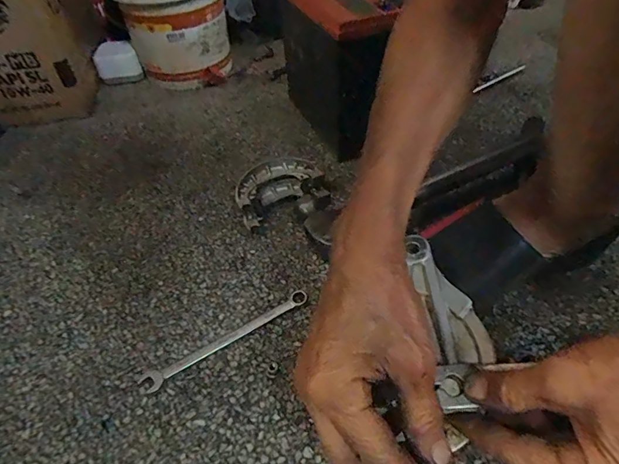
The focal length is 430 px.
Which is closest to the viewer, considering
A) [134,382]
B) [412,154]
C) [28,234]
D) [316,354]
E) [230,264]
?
[316,354]

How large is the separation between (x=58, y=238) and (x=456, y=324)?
0.43 metres

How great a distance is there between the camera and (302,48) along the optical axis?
693mm

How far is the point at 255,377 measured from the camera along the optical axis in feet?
1.15

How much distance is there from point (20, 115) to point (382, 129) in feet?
2.03

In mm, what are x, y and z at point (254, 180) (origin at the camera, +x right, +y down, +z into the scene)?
(-60, -57, 468)

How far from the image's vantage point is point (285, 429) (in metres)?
0.32

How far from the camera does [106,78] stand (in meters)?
0.70

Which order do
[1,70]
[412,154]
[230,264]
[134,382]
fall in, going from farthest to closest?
[1,70] → [230,264] → [134,382] → [412,154]

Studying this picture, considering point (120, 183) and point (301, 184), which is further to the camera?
point (120, 183)

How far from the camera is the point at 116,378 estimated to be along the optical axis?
358 mm

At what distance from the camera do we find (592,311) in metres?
0.37

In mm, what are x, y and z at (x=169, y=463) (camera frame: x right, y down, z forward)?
(-102, 168, 309)

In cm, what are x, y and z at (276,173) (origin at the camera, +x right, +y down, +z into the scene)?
(-3.7, -6.6, 48.0)

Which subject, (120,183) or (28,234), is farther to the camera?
(120,183)

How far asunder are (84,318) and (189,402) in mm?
144

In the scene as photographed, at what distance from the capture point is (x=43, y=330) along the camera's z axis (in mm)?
397

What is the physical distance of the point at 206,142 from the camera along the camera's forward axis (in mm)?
597

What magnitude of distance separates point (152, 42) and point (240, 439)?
600 mm

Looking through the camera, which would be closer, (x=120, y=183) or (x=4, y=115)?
(x=120, y=183)

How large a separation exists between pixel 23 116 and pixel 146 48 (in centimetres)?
21.3

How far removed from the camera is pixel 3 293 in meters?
0.43

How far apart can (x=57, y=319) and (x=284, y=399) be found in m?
0.24
